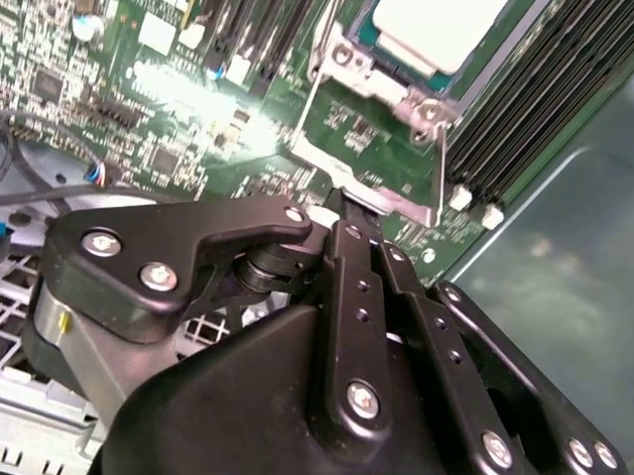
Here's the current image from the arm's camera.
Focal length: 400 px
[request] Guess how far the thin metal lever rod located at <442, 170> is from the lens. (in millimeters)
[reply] 188 millimeters from the camera.
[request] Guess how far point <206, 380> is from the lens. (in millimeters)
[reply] 62 millimeters from the camera.
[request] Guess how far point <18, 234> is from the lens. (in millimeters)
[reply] 220 millimeters from the camera.
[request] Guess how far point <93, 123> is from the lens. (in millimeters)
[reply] 187 millimeters from the camera.
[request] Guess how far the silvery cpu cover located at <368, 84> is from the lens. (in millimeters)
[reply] 172 millimeters from the camera.
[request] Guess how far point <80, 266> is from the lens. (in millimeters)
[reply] 66 millimeters from the camera.
